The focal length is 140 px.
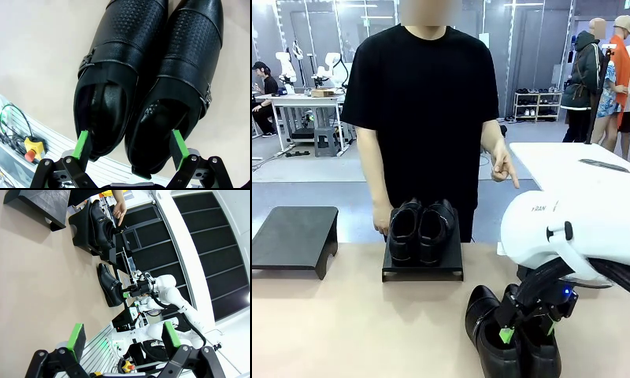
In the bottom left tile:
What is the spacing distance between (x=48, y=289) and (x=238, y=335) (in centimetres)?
449.5

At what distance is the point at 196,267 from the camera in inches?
162.55

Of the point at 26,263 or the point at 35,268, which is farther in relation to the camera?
the point at 35,268

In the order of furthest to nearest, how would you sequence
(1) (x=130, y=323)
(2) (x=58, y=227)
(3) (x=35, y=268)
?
(1) (x=130, y=323), (2) (x=58, y=227), (3) (x=35, y=268)

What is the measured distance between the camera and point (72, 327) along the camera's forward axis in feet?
1.334

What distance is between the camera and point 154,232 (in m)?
4.777

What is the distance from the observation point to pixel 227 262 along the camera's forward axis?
3.999 meters

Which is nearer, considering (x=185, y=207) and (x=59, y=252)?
(x=59, y=252)

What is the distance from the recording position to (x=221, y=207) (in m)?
4.124

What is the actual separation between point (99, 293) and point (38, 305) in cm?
46.4

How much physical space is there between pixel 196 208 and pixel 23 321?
19.320ft

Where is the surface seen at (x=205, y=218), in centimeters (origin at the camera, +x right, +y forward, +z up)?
(302.5, 425.0, 250.1)

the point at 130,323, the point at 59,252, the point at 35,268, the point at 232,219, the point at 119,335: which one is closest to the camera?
the point at 35,268

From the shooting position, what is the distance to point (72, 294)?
18.65 inches

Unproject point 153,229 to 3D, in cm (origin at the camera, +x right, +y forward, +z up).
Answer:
(104.8, 479.4, 203.8)

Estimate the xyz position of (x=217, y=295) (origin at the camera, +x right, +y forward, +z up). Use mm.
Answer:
(3064, 3993, -297)

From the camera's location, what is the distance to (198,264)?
4132 mm

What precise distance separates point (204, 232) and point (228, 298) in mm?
2432

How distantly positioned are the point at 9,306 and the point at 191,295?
4.690m

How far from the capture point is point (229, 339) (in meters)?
2.973

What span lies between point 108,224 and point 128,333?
0.769m

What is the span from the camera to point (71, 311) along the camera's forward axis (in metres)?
0.432

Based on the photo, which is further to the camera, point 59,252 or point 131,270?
point 131,270
